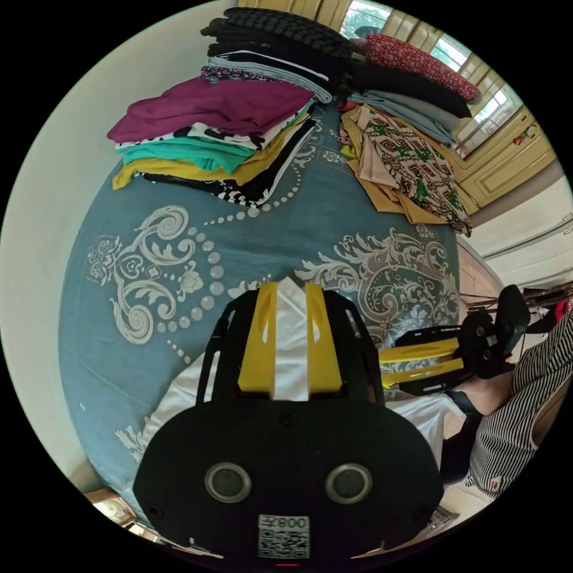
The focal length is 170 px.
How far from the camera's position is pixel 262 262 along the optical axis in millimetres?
268

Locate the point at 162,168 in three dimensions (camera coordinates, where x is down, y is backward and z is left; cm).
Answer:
(-23.1, -20.5, 23.8)

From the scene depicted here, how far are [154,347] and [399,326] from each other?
452mm

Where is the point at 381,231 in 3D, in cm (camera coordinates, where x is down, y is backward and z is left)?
(-12.4, -30.3, -19.1)

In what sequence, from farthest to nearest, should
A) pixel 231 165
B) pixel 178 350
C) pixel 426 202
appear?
1. pixel 426 202
2. pixel 178 350
3. pixel 231 165

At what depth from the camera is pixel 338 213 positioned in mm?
296

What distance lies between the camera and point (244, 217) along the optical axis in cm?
27.6

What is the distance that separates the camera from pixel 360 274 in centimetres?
28.3

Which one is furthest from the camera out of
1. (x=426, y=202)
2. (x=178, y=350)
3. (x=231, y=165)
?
(x=426, y=202)

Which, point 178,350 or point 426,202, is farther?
point 426,202

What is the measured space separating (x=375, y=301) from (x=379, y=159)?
1.118 ft

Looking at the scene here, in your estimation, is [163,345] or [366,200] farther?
[366,200]

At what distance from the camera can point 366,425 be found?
43 millimetres

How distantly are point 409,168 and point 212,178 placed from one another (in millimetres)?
455

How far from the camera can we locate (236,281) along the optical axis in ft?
0.853

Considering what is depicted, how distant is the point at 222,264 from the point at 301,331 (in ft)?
0.549

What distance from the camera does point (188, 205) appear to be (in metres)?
0.267

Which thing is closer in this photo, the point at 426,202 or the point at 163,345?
the point at 163,345

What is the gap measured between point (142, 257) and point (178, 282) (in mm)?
104

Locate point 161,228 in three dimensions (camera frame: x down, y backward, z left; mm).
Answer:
(-122, -255, 247)

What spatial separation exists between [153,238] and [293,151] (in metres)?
0.345

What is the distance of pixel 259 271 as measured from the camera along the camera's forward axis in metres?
0.266

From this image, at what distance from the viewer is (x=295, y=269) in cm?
27.2
